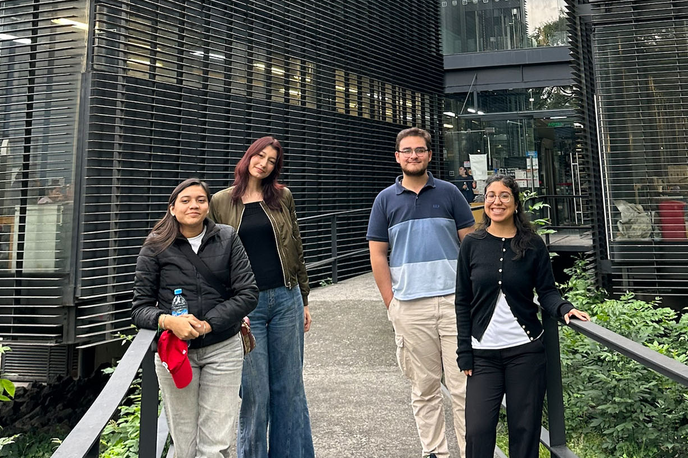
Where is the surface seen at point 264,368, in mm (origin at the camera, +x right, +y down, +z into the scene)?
(-408, 726, 3296)

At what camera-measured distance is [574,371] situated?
213 inches

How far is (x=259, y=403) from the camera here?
3.25m

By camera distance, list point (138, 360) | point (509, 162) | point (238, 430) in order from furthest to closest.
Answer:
point (509, 162) → point (238, 430) → point (138, 360)

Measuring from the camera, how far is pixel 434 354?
3454mm

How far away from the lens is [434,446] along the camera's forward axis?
3.52m

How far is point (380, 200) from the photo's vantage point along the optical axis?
3644 mm

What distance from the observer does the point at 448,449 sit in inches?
162

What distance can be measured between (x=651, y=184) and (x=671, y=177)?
0.25 m

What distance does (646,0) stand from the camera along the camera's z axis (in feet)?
25.5

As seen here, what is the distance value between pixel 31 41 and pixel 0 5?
64cm

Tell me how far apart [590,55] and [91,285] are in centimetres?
671

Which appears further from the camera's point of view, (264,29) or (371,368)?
(264,29)

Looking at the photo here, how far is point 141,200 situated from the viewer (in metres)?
7.58

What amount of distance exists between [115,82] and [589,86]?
19.2 ft

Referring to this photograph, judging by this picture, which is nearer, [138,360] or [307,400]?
[138,360]

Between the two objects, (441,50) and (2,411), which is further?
(441,50)

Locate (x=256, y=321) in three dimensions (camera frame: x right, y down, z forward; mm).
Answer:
(-445, 481, 3296)

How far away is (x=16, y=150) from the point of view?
7120 millimetres

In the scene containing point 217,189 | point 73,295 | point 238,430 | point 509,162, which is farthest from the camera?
point 509,162

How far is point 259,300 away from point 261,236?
332 millimetres

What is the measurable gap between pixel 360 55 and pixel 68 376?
8170 mm

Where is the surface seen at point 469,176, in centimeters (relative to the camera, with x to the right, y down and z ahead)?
(281, -117, 1385)
